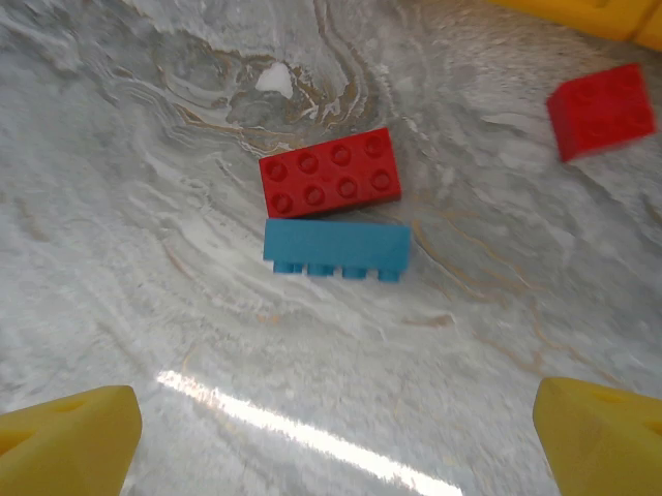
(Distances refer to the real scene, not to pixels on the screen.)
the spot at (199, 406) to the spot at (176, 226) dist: 98 mm.
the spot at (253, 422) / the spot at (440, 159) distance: 164 mm.
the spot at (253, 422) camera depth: 208 mm.
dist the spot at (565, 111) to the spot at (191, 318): 207 mm.
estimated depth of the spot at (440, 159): 199 mm.
